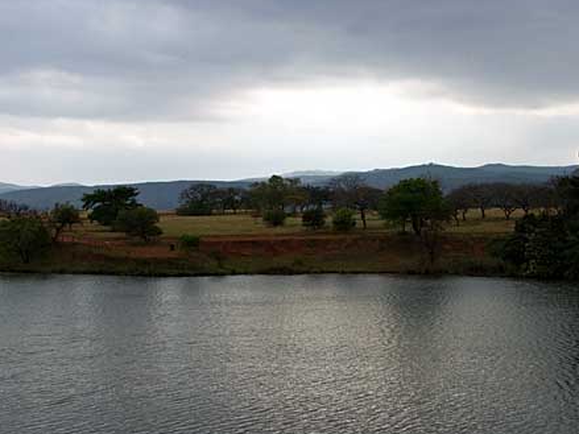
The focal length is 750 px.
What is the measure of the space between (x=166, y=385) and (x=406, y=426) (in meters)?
11.8

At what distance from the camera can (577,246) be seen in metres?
76.2

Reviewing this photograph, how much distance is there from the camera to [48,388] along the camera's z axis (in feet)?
111

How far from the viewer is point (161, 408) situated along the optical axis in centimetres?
3051

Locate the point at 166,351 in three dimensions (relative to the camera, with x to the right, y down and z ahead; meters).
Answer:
(-6.89, 7.58, 42.19)

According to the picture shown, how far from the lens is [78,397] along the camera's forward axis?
3226 cm

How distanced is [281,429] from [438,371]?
12086 mm

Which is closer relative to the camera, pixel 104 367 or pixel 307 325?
pixel 104 367

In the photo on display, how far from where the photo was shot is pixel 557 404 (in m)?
31.0

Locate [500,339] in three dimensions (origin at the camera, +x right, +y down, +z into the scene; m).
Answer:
(12.68, 7.39, 44.74)

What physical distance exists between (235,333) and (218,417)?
61.0ft

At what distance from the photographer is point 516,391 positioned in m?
32.9

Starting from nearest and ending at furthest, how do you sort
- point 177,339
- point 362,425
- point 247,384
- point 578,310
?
1. point 362,425
2. point 247,384
3. point 177,339
4. point 578,310

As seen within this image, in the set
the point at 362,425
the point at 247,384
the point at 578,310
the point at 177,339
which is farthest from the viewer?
the point at 578,310

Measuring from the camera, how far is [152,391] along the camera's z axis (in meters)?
33.3

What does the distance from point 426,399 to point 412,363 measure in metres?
6.86

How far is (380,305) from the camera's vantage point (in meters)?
60.4

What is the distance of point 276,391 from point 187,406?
4415mm

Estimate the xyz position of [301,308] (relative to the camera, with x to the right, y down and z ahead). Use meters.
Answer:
(0.94, 7.20, 59.03)

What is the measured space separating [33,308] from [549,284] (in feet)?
157

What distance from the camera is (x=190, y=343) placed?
145ft

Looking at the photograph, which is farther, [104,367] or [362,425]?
[104,367]

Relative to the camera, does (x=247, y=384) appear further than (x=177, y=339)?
No
